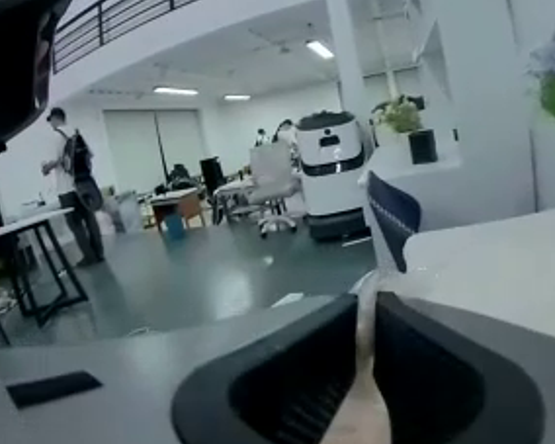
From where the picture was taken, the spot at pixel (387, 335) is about 9.6 centimetres away.
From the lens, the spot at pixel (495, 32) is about 59.6 centimetres away.
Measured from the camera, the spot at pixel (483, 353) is 6.2 centimetres away.
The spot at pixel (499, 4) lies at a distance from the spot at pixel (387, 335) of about 102.5 centimetres.
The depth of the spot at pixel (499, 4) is 55.6 centimetres.
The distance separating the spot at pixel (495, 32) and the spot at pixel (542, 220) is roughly 67.9 centimetres.
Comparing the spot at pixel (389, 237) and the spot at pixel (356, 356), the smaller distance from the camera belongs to the spot at pixel (356, 356).
